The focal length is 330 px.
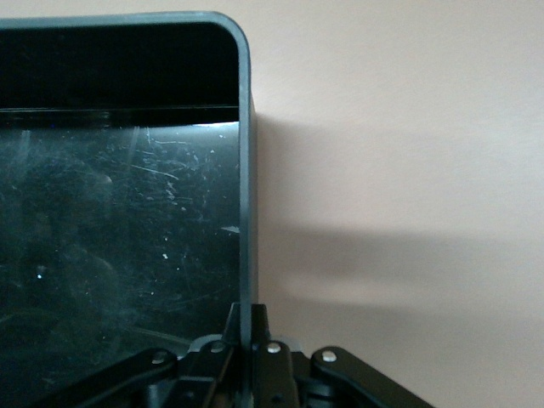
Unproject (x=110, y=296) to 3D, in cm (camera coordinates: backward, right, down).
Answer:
(-22.7, -11.4, 6.3)

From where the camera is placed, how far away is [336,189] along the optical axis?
224 millimetres

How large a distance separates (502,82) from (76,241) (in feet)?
1.004

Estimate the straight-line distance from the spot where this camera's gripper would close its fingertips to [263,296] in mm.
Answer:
67

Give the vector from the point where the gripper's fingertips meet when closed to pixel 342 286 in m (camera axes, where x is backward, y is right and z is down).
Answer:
(-0.064, 0.059, -0.003)

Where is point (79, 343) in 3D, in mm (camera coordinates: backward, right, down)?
(-230, -137, 98)

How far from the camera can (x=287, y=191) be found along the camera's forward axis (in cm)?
22.5

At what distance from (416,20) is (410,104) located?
0.179 ft

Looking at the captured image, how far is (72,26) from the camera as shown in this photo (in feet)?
0.395

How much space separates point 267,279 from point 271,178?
0.231 feet

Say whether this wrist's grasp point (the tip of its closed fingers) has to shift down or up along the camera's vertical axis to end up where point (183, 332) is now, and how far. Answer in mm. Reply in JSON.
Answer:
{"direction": "down", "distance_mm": 28}

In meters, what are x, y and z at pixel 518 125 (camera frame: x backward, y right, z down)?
(-0.215, 0.161, -0.053)

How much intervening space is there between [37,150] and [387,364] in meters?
0.286

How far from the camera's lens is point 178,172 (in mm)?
219

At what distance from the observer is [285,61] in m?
0.219

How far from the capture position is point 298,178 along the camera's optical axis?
224 millimetres

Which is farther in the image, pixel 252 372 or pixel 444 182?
pixel 444 182

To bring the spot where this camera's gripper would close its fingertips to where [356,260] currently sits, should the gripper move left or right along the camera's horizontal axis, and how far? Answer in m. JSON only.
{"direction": "right", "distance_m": 0.068}

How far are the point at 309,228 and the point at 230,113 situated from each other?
0.093 meters

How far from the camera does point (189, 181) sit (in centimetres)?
21.9

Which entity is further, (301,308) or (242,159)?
(301,308)

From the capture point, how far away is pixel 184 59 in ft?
0.478

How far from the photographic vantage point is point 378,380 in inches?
3.91

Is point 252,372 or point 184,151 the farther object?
point 184,151

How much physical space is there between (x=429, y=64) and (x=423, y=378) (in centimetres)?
21.6
